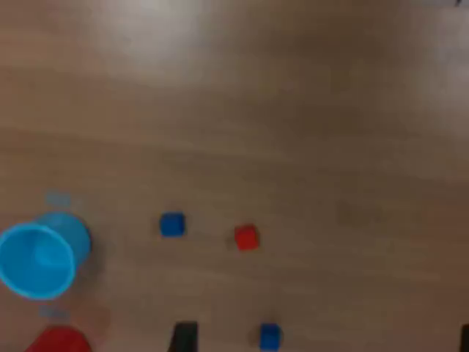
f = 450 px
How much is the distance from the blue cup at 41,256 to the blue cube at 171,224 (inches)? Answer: 7.5 in
